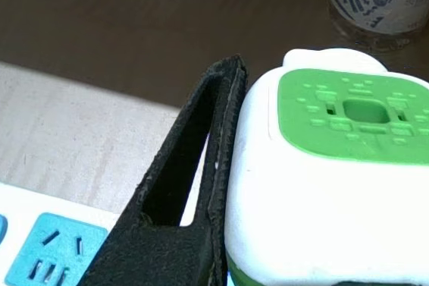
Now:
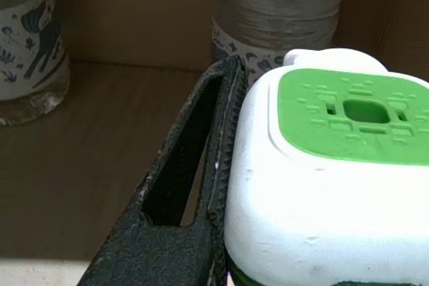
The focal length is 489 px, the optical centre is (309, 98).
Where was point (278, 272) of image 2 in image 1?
moved
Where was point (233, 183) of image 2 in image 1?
on the gripper
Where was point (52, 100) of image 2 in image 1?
out of view
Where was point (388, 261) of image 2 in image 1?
moved
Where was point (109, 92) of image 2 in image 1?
out of view
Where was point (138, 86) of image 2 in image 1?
out of view
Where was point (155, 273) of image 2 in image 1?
on the gripper
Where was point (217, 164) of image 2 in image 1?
on the gripper
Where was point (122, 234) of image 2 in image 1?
on the gripper
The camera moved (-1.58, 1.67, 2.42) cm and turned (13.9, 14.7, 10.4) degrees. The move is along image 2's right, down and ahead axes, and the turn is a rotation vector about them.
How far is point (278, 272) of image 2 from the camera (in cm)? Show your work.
In image 1: it moved, so can't triangulate
Depth ≈ 7.0 cm
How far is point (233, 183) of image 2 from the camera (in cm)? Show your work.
In image 1: it moves with the camera, so can't triangulate
Depth ≈ 7.7 cm
